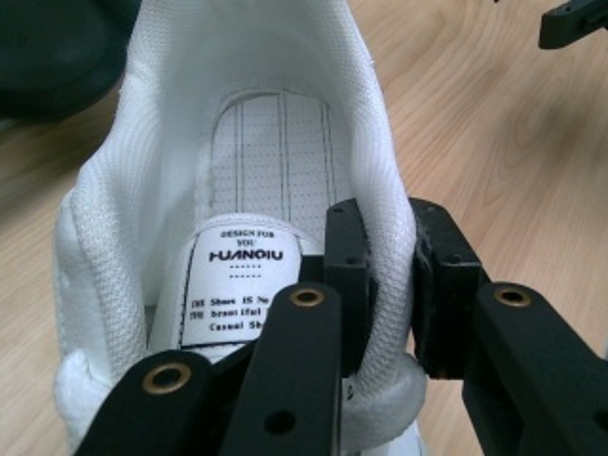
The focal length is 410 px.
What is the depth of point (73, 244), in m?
0.086
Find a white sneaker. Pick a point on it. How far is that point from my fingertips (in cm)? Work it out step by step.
Where the fingertips would meet: pixel (379, 235), depth ≈ 11.2 cm
White sneaker: pixel (251, 137), depth ≈ 16.2 cm
Forward = object depth - fingertip depth = 16.2 - 11.2 = 5.0 cm
Right of the fingertips ≈ -4.5 cm
Down from the fingertips ≈ -3.7 cm
Straight-line distance = √(forward² + right² + down²) = √(5.0² + (-4.5)² + (-3.7)²) = 7.7 cm
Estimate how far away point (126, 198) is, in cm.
9.5
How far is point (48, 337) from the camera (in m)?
0.180
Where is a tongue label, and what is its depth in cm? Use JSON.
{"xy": [246, 259], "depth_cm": 10.0}
